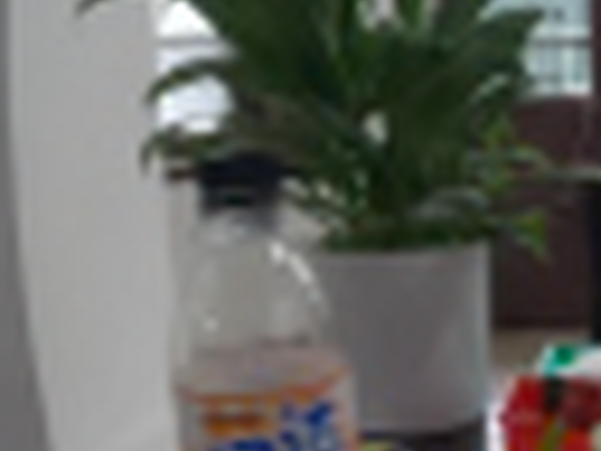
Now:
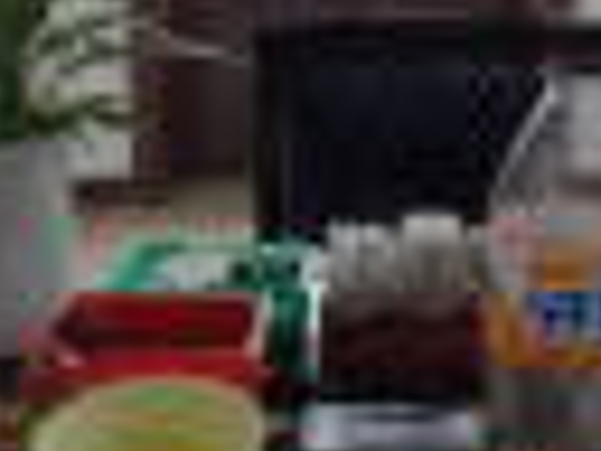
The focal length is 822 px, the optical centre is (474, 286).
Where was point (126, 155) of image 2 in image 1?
hidden
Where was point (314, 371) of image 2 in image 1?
out of view
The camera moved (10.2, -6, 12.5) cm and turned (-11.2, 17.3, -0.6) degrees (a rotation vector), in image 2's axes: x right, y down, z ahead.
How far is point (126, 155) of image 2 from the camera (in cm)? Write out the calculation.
Same point in image 1: hidden, so can't triangulate
Estimated depth ≈ 327.9 cm
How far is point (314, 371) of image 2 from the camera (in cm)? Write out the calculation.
Same point in image 1: out of view, so can't triangulate
Estimated depth ≈ 54.2 cm
